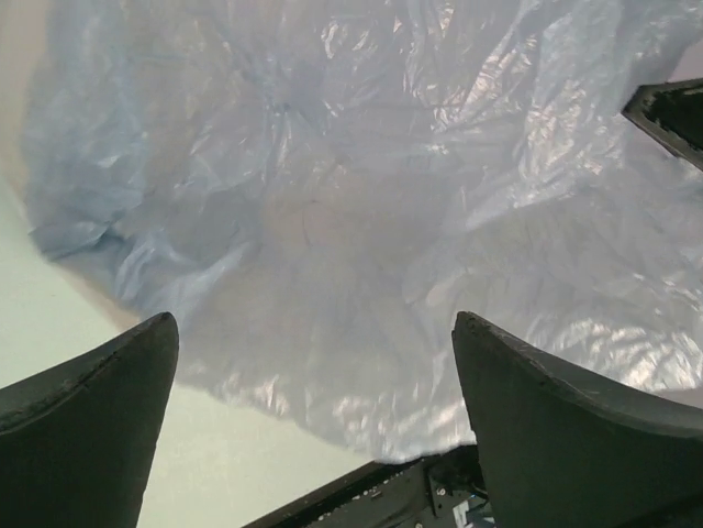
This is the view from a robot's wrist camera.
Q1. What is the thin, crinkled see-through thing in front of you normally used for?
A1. Holding, covering or wrapping things

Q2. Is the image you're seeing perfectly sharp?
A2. No, it's somewhat soft and grainy, with the left side looking blurrier.

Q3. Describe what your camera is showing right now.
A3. A crumpled, translucent bluish-white plastic sheet or bag lies over a pale surface, with two dark gripper fingers at the lower corners and some black parts at the right and bottom edges.

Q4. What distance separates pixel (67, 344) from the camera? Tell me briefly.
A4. Around 400 mm.

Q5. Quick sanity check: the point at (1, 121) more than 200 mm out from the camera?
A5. yes

